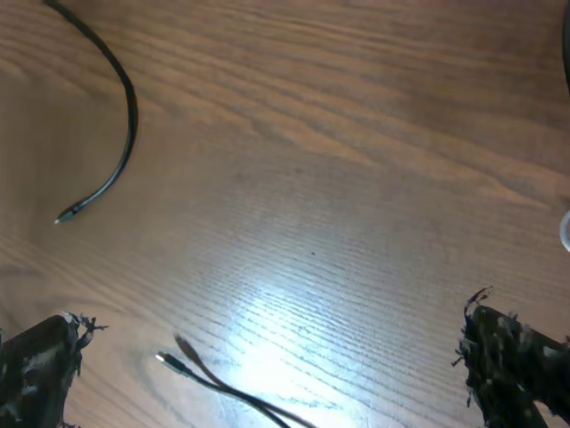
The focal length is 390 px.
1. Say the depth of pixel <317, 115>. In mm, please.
288
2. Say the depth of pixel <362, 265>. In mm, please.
282
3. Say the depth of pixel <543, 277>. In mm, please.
252
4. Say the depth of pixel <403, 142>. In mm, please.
272
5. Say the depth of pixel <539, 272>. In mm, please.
252
